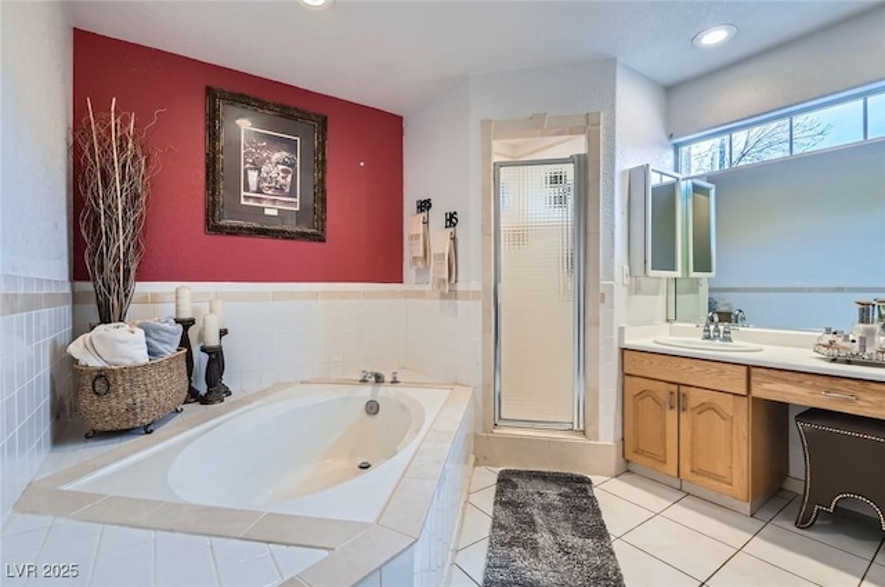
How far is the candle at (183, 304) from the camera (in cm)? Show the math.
Edges: (184, 285), (183, 318)
Actual size ≈ 16.6 cm
Size in pixels = √((184 − 183)² + (318 − 285)²) = 33 px
Focal length ≈ 400 px
Depth = focal length × actual size / size in pixels = 400 × 16.6 / 33 = 201.2 cm
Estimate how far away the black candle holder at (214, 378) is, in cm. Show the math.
Edges: (212, 345), (212, 404)
Actual size ≈ 30.4 cm
Size in pixels = 404 − 345 = 59 px
Depth = focal length × actual size / size in pixels = 400 × 30.4 / 59 = 206.1 cm
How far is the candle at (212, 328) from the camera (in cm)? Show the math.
Edges: (211, 313), (211, 347)
Actual size ≈ 17.6 cm
Size in pixels = 347 − 313 = 34 px
Depth = focal length × actual size / size in pixels = 400 × 17.6 / 34 = 207.1 cm
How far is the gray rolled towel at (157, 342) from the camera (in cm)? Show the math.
Edges: (138, 327), (181, 327)
Actual size ≈ 18.5 cm
Size in pixels = 181 − 138 = 43 px
Depth = focal length × actual size / size in pixels = 400 × 18.5 / 43 = 172.1 cm
